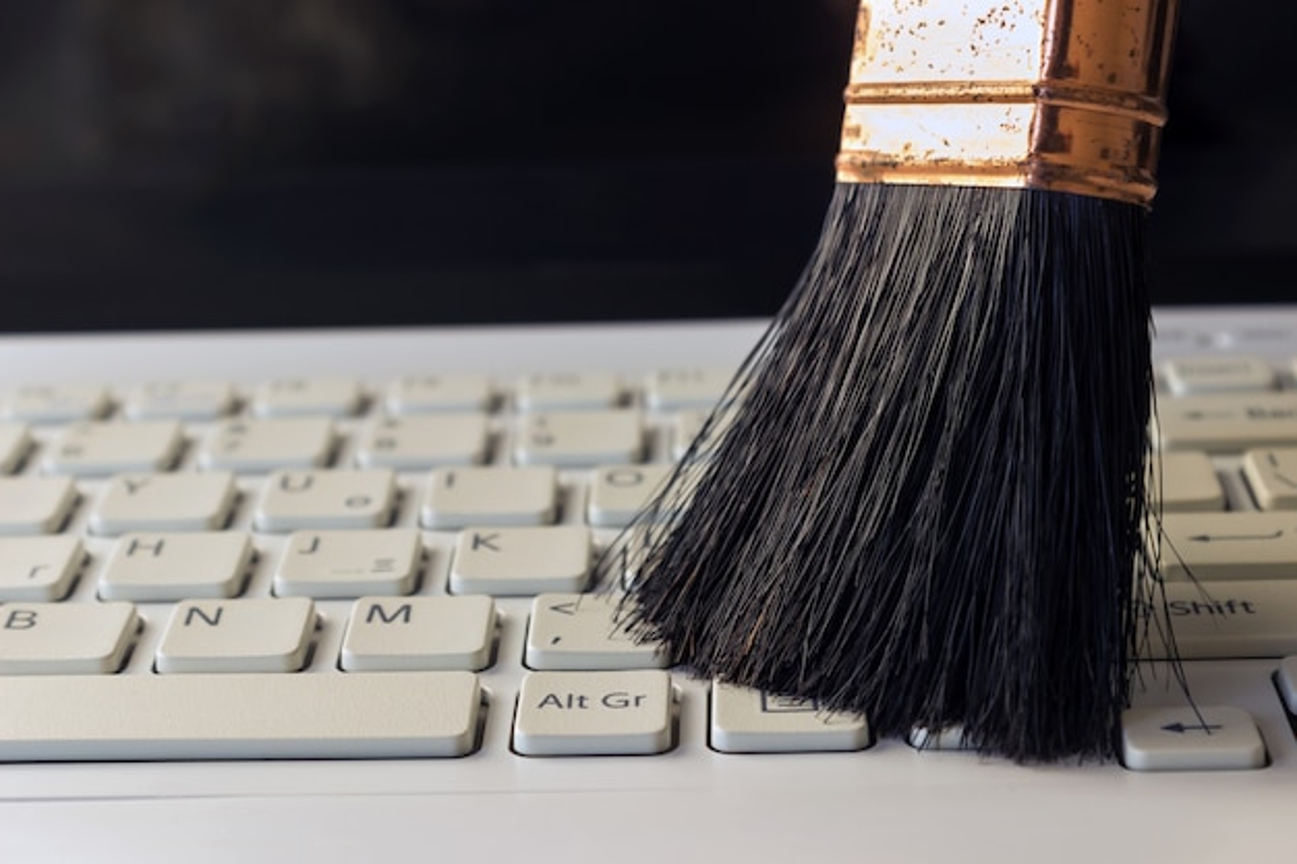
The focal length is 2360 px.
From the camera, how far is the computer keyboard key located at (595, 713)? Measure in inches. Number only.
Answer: 9.5
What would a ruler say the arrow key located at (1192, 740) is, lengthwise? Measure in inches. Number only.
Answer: 0.6
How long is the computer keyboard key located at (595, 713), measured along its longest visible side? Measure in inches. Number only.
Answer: 0.6
